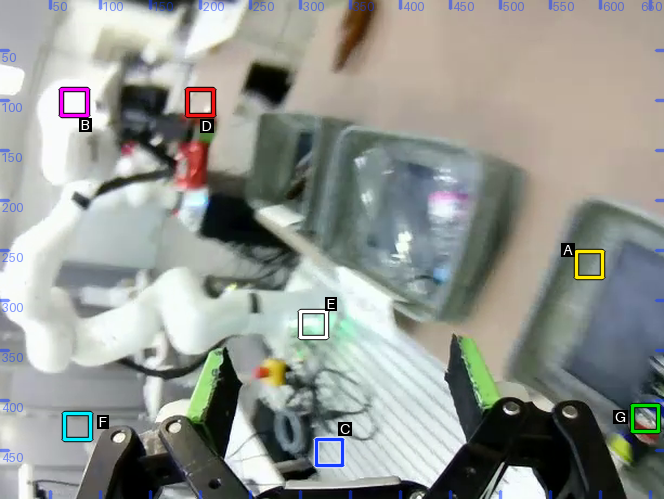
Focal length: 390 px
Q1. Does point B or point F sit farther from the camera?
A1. Point F

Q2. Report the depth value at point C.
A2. 0.926m

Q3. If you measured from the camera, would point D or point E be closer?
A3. Point E

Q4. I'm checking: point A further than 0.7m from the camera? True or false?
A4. False

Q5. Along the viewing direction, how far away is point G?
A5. 0.268m

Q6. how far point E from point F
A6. 3.005m

